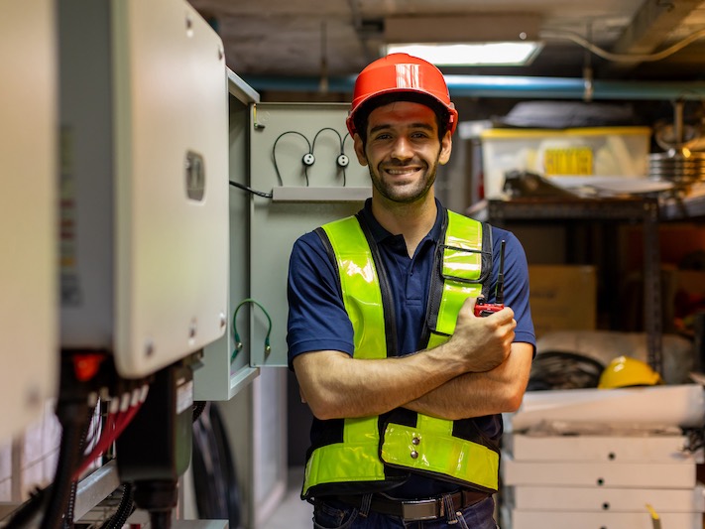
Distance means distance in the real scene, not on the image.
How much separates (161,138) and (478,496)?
1.12 metres

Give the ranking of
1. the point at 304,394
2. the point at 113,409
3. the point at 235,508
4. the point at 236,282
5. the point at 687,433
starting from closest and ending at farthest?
the point at 113,409 → the point at 304,394 → the point at 236,282 → the point at 687,433 → the point at 235,508

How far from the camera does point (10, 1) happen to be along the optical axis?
23.7 inches

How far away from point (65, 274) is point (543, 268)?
289cm

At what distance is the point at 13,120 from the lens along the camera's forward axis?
61 cm

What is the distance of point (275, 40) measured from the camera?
3.74 meters

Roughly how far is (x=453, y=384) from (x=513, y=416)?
1214mm

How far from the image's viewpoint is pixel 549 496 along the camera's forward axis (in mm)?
2676

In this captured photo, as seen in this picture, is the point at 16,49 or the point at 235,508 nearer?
the point at 16,49

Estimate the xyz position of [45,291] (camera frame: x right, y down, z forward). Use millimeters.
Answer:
(-263, 23, 655)

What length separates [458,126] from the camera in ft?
13.5

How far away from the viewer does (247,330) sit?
6.42 feet

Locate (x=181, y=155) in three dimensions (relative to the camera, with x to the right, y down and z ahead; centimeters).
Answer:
(-20, -13, 91)

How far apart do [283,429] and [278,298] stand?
3027 mm

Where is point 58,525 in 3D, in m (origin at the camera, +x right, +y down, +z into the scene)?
(-0.36, 0.32, 0.94)

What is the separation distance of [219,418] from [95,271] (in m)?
3.49

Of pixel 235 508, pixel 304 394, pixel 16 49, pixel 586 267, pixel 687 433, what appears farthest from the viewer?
pixel 235 508

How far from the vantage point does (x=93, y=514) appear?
183 cm

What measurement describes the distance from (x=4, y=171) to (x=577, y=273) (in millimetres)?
3115

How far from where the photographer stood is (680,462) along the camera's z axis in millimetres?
2620

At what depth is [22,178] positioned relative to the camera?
2.03 ft

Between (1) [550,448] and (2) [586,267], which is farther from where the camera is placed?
(2) [586,267]

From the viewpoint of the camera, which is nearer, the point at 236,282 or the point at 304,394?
the point at 304,394
